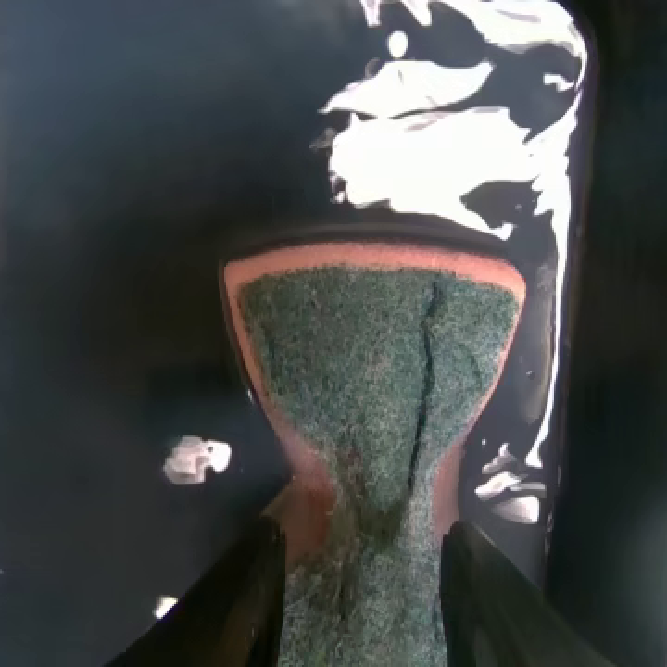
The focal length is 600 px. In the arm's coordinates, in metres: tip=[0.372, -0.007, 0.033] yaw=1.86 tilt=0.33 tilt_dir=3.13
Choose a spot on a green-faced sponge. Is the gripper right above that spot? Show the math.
Green-faced sponge: pixel (373, 391)
Going straight down, the gripper lands at: (360, 547)
Offset right in the picture ≈ 0.001 m
Offset up in the picture ≈ 0.026 m
Picture right, in the arm's axes = (cos(yaw), sin(yaw)) = (cos(1.86), sin(1.86)) = (-0.285, 0.958)
Picture up, in the arm's axes = (-sin(yaw), cos(yaw)) = (-0.958, -0.285)
Move = offset right × picture right + offset up × picture up = 0.001 × (-0.285, 0.958) + 0.026 × (-0.958, -0.285) = (-0.025, -0.006) m
Target = tip + move = (0.372, -0.007) + (-0.025, -0.006) = (0.347, -0.013) m
Length of the move = √((-0.025)² + (-0.006)²) = 0.026 m
Lined up (within 0.02 m)? 0.026 ≥ 0.02, so no
